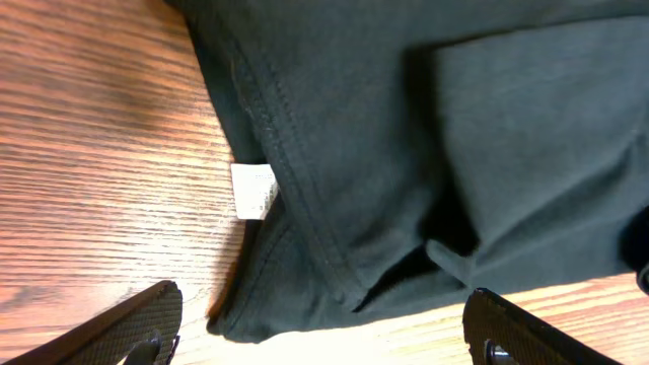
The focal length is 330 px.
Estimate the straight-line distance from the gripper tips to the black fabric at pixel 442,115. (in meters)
0.100

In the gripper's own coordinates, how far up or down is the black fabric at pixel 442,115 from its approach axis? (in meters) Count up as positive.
0.034

